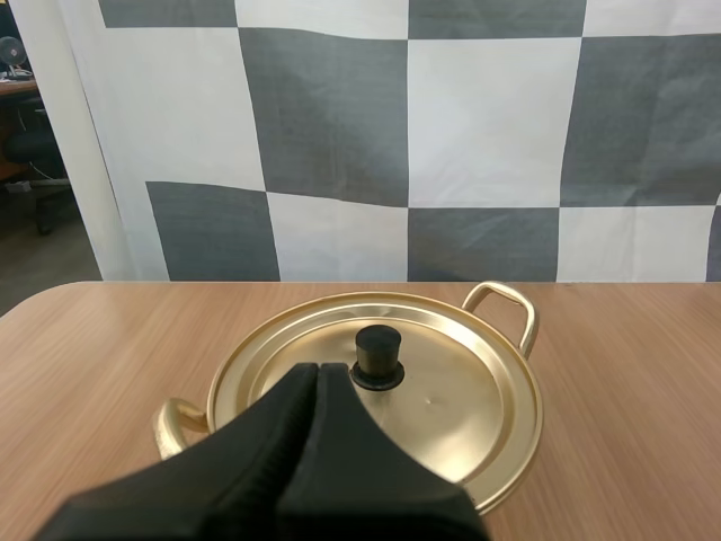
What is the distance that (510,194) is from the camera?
17.35 inches

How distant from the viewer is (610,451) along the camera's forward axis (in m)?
0.272

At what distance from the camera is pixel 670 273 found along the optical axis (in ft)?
1.492

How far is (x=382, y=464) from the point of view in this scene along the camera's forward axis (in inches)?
2.58

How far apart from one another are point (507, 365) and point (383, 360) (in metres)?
0.074

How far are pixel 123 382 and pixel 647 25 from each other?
537 mm

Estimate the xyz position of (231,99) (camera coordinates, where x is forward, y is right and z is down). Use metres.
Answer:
(0.435, -0.137, -0.170)

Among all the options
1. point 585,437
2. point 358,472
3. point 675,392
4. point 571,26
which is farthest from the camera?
point 571,26

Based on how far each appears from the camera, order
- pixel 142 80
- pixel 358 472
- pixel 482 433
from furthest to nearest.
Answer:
pixel 142 80, pixel 482 433, pixel 358 472

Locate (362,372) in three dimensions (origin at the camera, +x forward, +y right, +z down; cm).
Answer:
(22.5, -0.3, 5.3)

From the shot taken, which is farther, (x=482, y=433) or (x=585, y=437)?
(x=585, y=437)

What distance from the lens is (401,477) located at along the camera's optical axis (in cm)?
6.1

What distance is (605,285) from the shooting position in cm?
44.8

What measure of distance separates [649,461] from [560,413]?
0.184ft

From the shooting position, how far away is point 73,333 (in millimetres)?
397

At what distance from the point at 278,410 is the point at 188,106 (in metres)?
0.444

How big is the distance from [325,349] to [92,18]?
0.419 meters

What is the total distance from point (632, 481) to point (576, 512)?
0.044m

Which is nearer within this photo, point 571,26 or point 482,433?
point 482,433

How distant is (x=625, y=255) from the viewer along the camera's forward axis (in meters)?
0.452

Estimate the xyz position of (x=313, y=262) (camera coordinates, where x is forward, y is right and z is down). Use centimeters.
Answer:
(50.8, -6.3, -0.9)

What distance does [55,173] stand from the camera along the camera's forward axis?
9.276 ft
